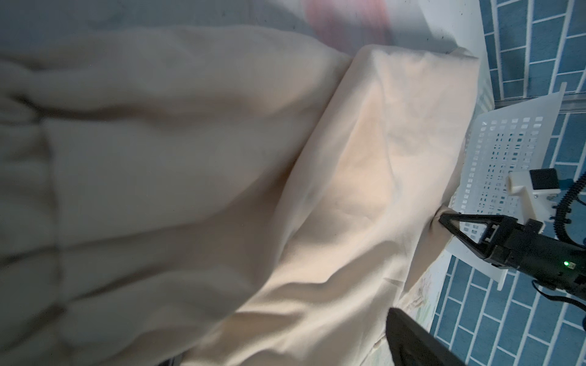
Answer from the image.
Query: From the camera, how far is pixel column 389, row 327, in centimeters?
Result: 9.2 cm
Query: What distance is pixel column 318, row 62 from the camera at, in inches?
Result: 4.4 in
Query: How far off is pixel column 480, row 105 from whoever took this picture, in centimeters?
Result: 45.2 cm
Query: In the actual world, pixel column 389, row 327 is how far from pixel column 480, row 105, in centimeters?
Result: 58.0 cm
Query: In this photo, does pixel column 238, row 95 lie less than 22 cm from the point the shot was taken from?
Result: yes
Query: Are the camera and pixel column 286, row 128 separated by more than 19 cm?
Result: no
